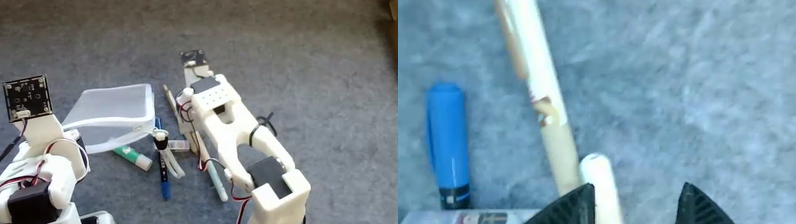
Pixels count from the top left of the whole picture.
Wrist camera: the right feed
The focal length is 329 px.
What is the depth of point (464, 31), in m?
0.119
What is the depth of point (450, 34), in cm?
11.9
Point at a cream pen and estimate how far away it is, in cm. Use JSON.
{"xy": [533, 74], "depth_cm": 11.4}
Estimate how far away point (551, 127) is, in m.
0.121
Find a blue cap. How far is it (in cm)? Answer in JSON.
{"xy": [446, 143], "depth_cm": 12.4}
